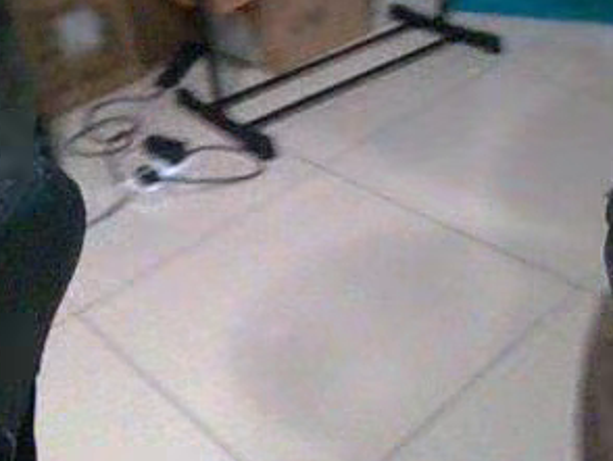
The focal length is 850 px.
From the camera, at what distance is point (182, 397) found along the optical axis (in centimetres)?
120.0

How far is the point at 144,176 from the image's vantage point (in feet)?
5.19

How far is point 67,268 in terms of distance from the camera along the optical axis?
0.09 m

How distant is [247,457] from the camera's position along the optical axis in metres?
1.11
